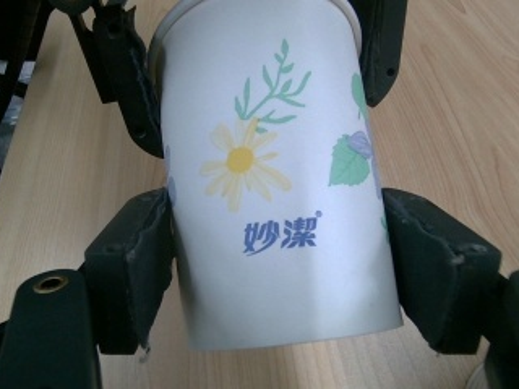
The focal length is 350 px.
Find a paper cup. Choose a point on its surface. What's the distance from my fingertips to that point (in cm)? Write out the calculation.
Where the fingertips would meet: pixel (273, 221), depth ≈ 11.2 cm
Paper cup: pixel (286, 260), depth ≈ 7.0 cm
Forward = object depth - fingertip depth = 7.0 - 11.2 = -4.2 cm
Right of the fingertips ≈ -0.1 cm
Down from the fingertips ≈ 0.5 cm
Distance = sqrt(forward^2 + right^2 + down^2) = sqrt((-4.2)^2 + (-0.1)^2 + 0.5^2) = 4.2 cm
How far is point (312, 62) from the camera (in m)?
0.071
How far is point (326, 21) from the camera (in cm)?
7.6
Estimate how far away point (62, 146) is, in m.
0.270
